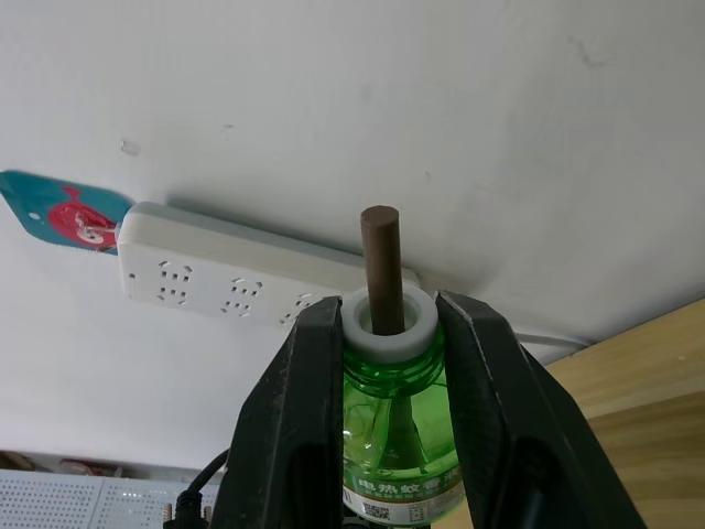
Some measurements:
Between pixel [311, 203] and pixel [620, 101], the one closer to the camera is pixel [620, 101].
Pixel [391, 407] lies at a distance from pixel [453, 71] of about 5.5 inches.
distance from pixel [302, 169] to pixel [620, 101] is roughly 5.9 inches
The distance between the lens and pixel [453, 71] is 6.8 inches.
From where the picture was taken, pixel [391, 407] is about 3.6 inches away.
